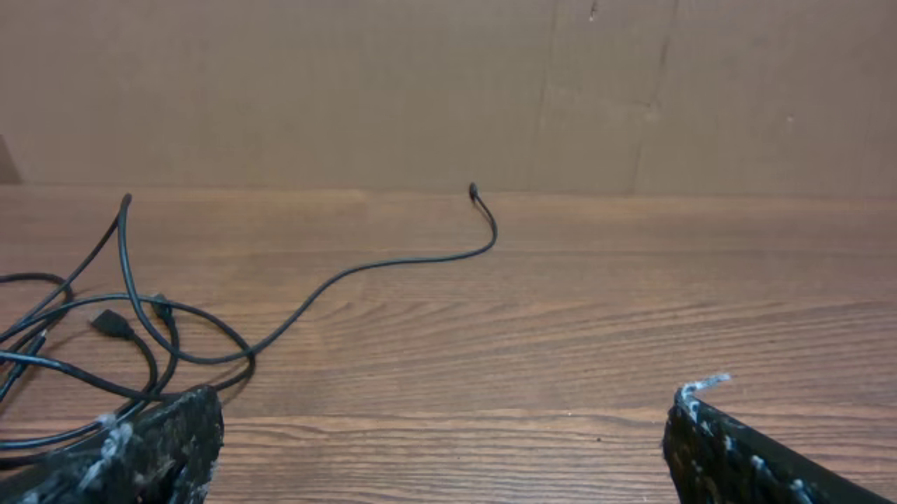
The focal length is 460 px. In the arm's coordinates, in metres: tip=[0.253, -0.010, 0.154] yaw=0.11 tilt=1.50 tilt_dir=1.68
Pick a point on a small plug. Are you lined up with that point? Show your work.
Small plug: pixel (107, 321)
Going straight down, the gripper lands: below the picture
Gap right in the picture ≈ -0.263 m
Gap up in the picture ≈ 0.212 m
Picture right, in the arm's axes = (cos(yaw), sin(yaw)) = (cos(0.11), sin(0.11)) = (0.994, 0.110)
Picture up, in the arm's axes = (-sin(yaw), cos(yaw)) = (-0.110, 0.994)
Move = gap right × picture right + gap up × picture up = -0.263 × (0.994, 0.110) + 0.212 × (-0.110, 0.994) = (-0.285, 0.182) m
Goal = tip + move = (0.253, -0.010) + (-0.285, 0.182) = (-0.032, 0.172) m
Length of the move = √((-0.285)² + 0.182²) = 0.338 m
Lined up (within 0.02 m)? 0.338 ≥ 0.02, so no
